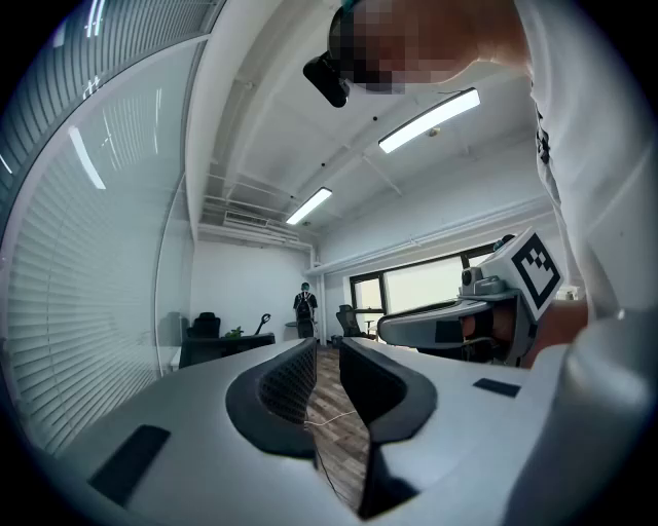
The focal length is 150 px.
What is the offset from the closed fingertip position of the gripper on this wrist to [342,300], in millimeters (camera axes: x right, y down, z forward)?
(311, 873, 3622)

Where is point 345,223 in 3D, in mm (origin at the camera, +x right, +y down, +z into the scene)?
(384, -943, 3619)

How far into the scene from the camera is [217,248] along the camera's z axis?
2.868 meters

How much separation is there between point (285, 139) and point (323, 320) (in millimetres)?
3917

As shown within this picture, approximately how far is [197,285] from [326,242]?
121.57 inches

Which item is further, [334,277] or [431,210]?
[334,277]

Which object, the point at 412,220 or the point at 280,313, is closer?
the point at 412,220

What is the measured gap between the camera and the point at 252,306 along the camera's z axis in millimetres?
3138

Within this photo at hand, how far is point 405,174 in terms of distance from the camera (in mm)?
2367

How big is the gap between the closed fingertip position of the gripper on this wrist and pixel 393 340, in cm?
5.5

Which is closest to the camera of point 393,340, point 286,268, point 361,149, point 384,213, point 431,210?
point 393,340

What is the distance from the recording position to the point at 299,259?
4221 millimetres

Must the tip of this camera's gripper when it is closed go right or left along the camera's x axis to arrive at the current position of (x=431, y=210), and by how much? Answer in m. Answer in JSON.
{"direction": "right", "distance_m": 1.703}

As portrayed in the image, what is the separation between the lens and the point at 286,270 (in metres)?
3.883

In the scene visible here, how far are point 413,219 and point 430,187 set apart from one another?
2.104 ft

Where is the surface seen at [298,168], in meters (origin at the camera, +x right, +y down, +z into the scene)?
(-0.501, -1.514, 2.248)

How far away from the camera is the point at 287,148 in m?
1.872

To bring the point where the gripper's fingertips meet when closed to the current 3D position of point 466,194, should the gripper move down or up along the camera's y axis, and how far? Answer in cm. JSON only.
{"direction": "up", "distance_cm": 112.7}

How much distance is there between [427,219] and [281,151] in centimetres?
254.3

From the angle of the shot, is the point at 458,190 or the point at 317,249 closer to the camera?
the point at 458,190

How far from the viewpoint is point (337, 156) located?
2.063 m

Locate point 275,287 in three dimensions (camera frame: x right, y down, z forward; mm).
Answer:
(-1319, 586, 3591)

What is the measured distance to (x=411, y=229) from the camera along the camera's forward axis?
2.520 m

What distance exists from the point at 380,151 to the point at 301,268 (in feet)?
10.736

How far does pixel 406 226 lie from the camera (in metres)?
2.585

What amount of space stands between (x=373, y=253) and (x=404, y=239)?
0.672m

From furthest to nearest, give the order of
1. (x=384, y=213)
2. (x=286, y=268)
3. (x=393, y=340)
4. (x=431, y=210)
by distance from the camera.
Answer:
(x=286, y=268) > (x=384, y=213) > (x=431, y=210) > (x=393, y=340)
